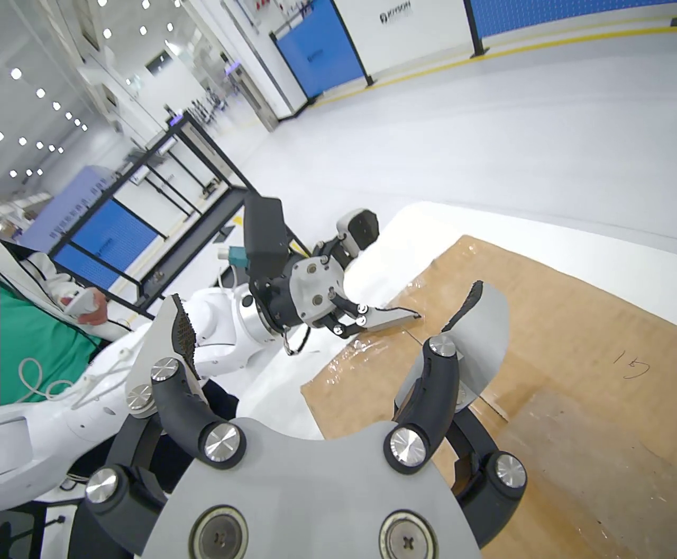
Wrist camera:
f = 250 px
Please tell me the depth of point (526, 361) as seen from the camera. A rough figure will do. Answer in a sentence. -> The camera sees point (526, 361) at a depth of 0.2m.
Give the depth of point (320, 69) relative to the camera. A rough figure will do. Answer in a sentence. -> Along the camera's viewing axis, point (320, 69) is 3.2m out.
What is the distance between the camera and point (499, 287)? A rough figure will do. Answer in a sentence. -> Relative to the camera, point (499, 287) sits at a depth of 0.2m.
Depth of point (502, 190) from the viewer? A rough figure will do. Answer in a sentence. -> Point (502, 190) is at a depth of 1.3m.
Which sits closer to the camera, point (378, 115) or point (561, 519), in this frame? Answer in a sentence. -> Comparing how far point (378, 115) and point (561, 519) are from the camera, the nearer is point (561, 519).
